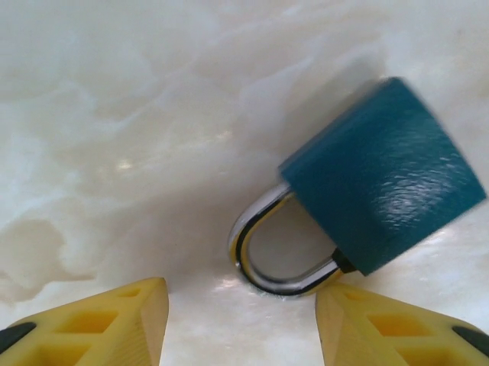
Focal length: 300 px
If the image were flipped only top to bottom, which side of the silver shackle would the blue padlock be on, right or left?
Right.
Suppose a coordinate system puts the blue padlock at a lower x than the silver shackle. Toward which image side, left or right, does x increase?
Left.
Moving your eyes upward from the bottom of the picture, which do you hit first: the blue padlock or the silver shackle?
The silver shackle.
